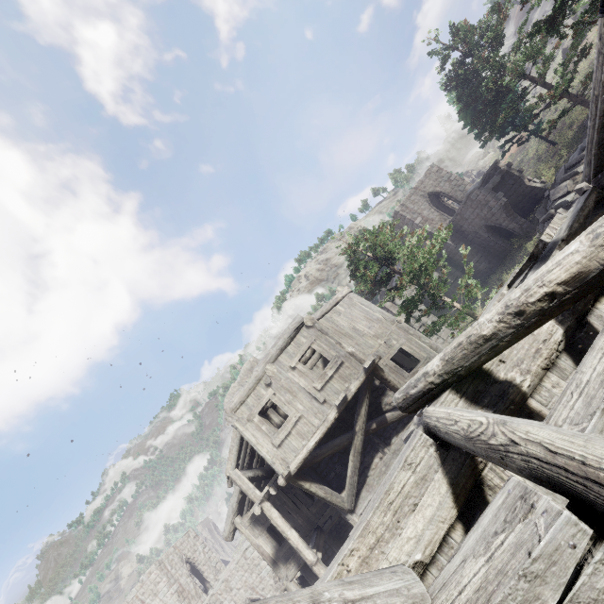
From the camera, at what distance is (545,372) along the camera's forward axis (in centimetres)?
414

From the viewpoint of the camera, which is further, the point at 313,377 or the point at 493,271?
the point at 493,271

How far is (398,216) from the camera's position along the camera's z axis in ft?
91.0

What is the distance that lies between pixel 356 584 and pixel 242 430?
9399 mm

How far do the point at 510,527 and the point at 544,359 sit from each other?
10.5 feet

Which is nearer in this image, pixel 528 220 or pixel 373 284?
pixel 373 284

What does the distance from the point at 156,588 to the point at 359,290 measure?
2601 cm

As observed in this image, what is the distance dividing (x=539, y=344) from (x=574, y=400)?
260cm

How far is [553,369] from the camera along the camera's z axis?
13.8 ft

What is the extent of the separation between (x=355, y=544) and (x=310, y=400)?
262 inches

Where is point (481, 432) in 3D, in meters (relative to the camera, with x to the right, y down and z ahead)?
(1.54, 1.12, 2.59)

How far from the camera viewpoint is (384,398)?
12023 millimetres

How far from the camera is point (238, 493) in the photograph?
14.3 metres

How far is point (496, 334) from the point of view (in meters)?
3.42

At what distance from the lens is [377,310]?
516 inches

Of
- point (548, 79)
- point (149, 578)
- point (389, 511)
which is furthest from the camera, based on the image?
point (548, 79)

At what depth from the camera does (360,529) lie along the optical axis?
3.85 meters

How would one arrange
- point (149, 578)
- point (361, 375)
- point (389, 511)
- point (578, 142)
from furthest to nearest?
point (149, 578) > point (578, 142) > point (361, 375) > point (389, 511)

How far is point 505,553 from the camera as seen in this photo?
1.65 meters

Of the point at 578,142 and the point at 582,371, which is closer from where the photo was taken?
the point at 582,371

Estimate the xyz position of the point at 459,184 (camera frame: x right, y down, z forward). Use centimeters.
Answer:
(1411, -1055, 2712)

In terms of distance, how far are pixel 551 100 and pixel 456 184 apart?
37.3 ft

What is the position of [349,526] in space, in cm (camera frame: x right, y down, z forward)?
(277, 1305, 1758)
